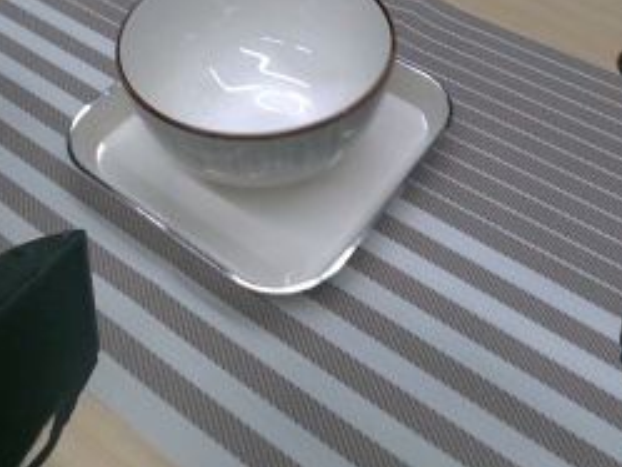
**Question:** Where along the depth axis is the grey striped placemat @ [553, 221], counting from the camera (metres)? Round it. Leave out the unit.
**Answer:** 0.26

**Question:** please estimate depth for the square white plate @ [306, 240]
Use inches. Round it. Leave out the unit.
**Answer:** 10

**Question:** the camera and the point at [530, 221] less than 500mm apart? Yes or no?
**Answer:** Yes

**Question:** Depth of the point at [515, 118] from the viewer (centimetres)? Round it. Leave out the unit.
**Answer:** 29

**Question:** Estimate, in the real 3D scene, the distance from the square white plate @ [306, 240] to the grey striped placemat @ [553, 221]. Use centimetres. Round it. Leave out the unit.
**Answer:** 12

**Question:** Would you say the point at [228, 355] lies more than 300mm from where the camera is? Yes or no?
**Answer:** No

